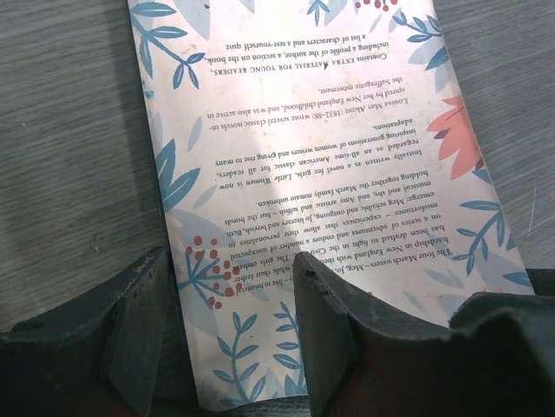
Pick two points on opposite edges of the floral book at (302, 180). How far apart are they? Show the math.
True size ≈ 13.4 cm
Endpoints: (163, 207), (478, 148)
Apparent size = sqrt((478 - 163)^2 + (207 - 148)^2) = 320 px
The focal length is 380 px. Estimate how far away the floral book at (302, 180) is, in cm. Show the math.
Distance from the camera = focal length * true size / apparent size = 380 * 13.4 / 320 = 15.9 cm
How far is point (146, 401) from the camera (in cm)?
10.8
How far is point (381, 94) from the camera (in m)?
0.157
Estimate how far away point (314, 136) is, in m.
0.152
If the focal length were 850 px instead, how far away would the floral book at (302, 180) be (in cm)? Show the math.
Distance from the camera = focal length * true size / apparent size = 850 * 13.4 / 320 = 35.6 cm
